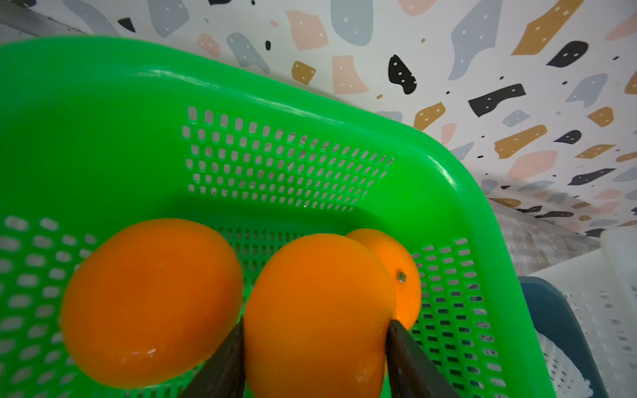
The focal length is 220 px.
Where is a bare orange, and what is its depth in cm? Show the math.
Pixel: (310, 282)
Endpoints: (244, 315), (393, 315)
Apparent size = 393 - 244 = 149 px
Actual size ≈ 5.5 cm
Distance = focal length · actual size / apparent size = 220 · 5.5 / 149 = 8.1 cm
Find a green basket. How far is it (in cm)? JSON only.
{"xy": [138, 86], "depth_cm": 9.5}
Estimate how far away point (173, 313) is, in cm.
9.6
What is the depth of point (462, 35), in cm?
17.2
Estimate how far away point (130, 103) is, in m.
0.099
